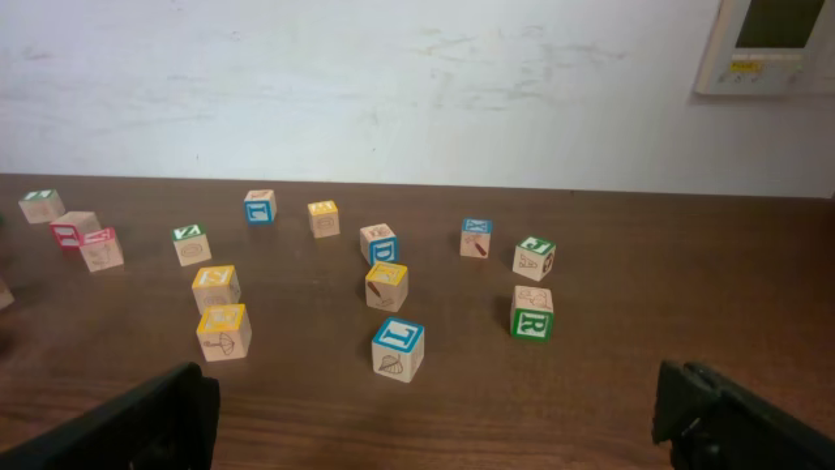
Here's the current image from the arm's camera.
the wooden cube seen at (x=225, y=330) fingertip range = 0.264 m
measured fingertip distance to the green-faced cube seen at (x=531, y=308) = 0.263 m
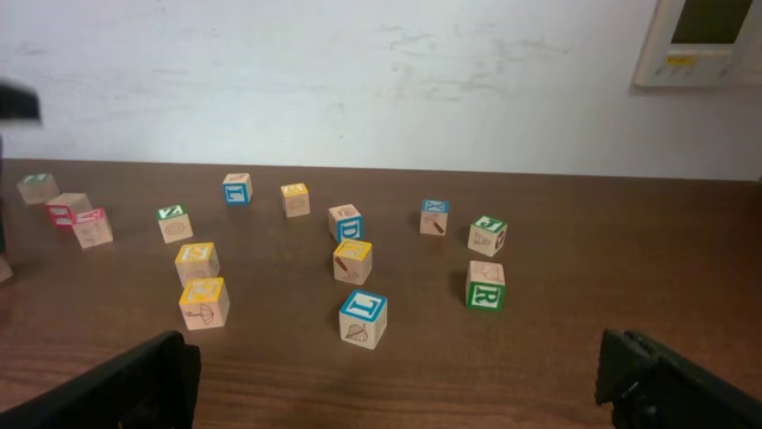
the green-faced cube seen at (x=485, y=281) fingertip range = 0.263 m
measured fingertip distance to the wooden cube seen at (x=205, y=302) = 0.264 m
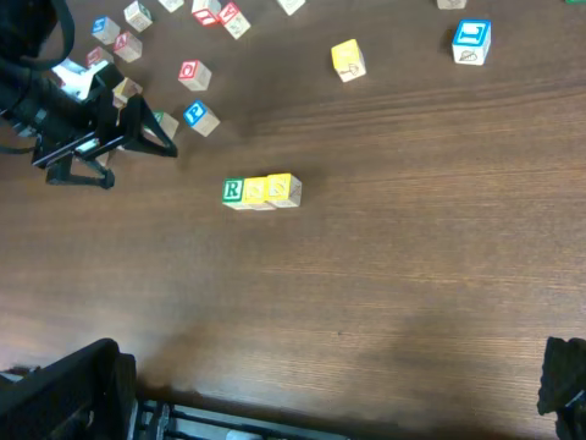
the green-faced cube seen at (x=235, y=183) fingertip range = 0.405 m
